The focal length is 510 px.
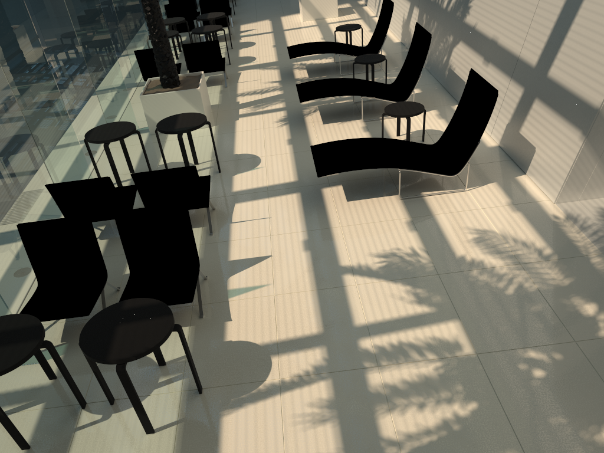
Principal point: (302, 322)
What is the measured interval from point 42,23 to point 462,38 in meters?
6.36

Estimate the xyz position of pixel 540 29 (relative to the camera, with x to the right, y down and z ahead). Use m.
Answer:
(2.91, -3.57, 6.28)

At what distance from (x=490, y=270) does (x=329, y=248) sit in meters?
1.69

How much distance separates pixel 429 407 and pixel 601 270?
2.44 meters

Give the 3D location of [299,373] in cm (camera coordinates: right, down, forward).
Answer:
(-2, 43, 428)

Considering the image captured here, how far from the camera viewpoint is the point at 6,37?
5448 millimetres

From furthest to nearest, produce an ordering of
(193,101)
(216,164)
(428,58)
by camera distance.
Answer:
(428,58)
(193,101)
(216,164)

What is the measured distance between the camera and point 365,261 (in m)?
5.40

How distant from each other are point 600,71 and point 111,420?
5738 millimetres

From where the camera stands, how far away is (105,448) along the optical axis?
390 centimetres

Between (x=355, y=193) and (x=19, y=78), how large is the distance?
13.3ft

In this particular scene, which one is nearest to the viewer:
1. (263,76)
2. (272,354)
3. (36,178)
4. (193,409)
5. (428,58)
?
(193,409)

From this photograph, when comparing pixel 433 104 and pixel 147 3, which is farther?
pixel 433 104

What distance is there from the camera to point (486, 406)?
12.6ft

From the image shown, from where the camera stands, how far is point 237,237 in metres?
6.02

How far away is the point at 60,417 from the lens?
13.7 feet

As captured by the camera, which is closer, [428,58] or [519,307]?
[519,307]

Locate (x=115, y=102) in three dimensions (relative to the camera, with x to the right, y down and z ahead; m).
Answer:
(-3.13, -3.69, 8.63)

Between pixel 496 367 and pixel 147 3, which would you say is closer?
pixel 496 367

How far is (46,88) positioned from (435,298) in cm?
489

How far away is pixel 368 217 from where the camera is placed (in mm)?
6067

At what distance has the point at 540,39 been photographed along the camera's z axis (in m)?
6.27

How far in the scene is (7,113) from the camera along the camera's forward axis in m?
5.62
